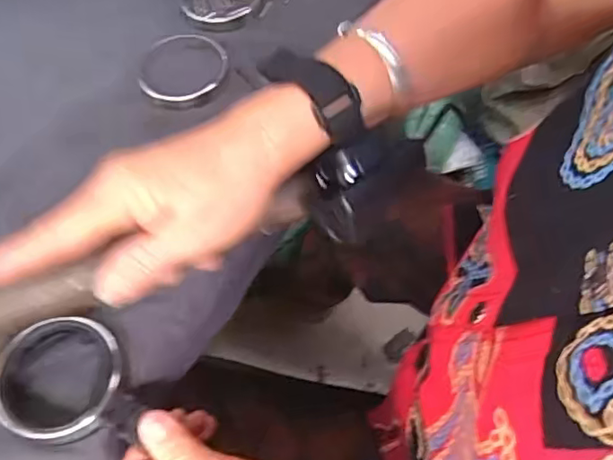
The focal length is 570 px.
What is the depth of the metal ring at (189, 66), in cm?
46.4
